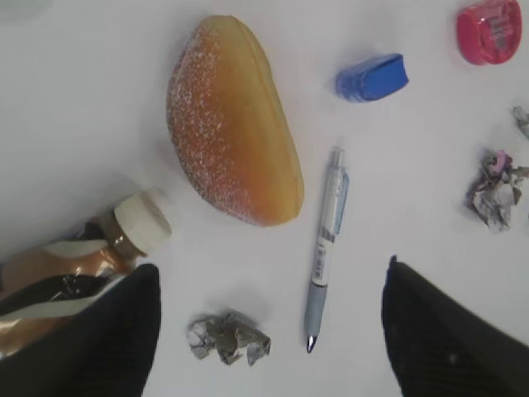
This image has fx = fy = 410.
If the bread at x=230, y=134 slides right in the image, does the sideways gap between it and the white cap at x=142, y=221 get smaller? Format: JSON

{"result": "no"}

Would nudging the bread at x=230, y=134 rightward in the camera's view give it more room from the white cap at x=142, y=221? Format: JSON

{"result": "yes"}

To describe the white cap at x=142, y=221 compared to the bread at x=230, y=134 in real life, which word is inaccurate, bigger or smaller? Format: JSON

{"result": "bigger"}

